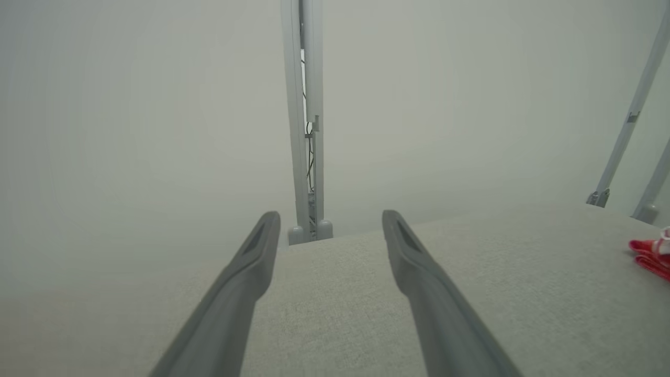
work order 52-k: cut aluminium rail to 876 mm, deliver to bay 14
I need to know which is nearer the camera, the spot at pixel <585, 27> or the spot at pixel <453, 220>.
The spot at pixel <453, 220>

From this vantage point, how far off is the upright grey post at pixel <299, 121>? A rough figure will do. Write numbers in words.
Twenty-one inches

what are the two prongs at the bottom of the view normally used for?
gripping and picking things up

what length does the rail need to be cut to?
876 mm

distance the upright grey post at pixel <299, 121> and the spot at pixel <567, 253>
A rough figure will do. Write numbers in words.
Nineteen inches

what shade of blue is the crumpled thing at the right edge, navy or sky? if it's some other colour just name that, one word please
red

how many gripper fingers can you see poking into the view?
two fingers

